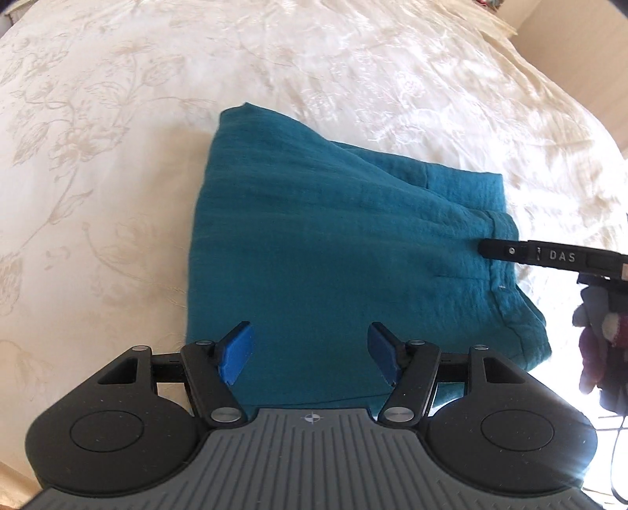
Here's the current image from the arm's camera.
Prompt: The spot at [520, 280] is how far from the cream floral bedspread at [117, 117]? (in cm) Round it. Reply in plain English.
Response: The straight-line distance between the cream floral bedspread at [117, 117] and the spot at [520, 280] is 49 cm.

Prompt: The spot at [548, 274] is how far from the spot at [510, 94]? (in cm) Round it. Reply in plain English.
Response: The straight-line distance between the spot at [510, 94] and the spot at [548, 274] is 42 cm.

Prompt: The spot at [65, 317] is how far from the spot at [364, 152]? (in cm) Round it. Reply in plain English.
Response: The straight-line distance between the spot at [364, 152] and the spot at [65, 317] is 29 cm.

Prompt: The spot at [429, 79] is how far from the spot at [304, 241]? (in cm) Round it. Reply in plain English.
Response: The straight-line distance between the spot at [304, 241] and the spot at [429, 79] is 38 cm.

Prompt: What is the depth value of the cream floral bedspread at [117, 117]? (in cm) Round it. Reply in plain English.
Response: From where the picture was taken, the cream floral bedspread at [117, 117] is about 23 cm away.

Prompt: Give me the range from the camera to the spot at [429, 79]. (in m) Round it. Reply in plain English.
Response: Relative to the camera, the spot at [429, 79] sits at a depth of 0.38 m.

